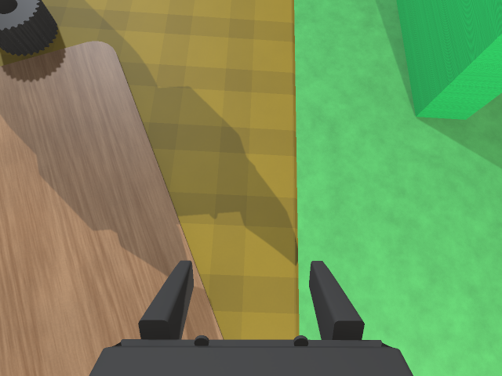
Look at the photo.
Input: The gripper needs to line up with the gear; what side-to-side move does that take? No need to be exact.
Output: 14 cm left
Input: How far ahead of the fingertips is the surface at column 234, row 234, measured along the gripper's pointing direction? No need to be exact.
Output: 2 cm
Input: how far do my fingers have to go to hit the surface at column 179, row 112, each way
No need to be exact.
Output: 5 cm left, then 7 cm up, then 7 cm forward
